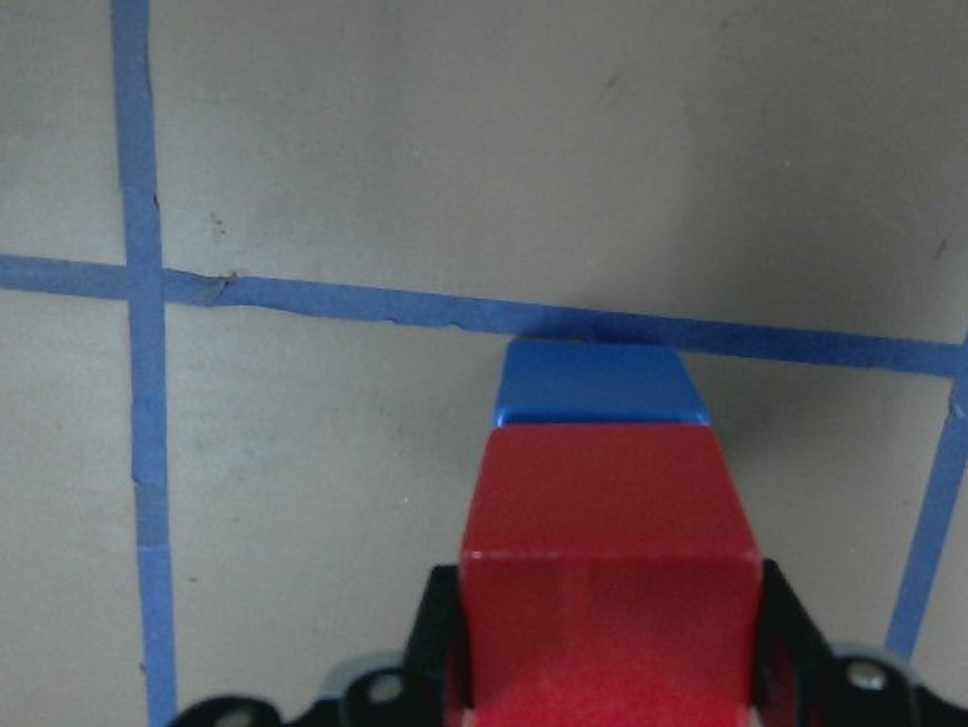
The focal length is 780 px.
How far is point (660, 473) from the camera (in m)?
0.149
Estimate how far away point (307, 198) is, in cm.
21.3
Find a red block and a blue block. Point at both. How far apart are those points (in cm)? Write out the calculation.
Red block: at (613, 559), depth ~ 12.5 cm
Blue block: at (557, 382), depth ~ 19.2 cm
Difference across the image ~ 2.5 cm
Depth difference = 19.2 - 12.5 = 6.7 cm
Distance = sqrt(difference across the image**2 + depth difference**2) = sqrt(2.5**2 + 6.7**2) = 7.2 cm
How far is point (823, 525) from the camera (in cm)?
24.0
